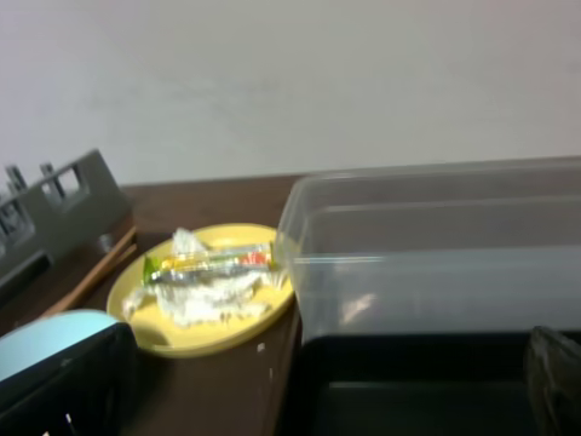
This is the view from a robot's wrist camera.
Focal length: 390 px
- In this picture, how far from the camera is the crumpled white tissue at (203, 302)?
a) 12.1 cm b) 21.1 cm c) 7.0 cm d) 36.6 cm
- d)
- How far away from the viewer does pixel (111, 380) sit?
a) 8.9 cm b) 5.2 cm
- a)
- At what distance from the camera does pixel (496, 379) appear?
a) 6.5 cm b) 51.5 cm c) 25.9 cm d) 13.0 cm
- c)
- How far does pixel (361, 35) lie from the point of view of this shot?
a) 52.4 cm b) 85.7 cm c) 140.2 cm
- a)
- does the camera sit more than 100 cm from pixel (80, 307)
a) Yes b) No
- b)
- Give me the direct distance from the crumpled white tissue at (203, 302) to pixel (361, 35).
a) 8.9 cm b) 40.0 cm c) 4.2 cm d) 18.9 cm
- b)
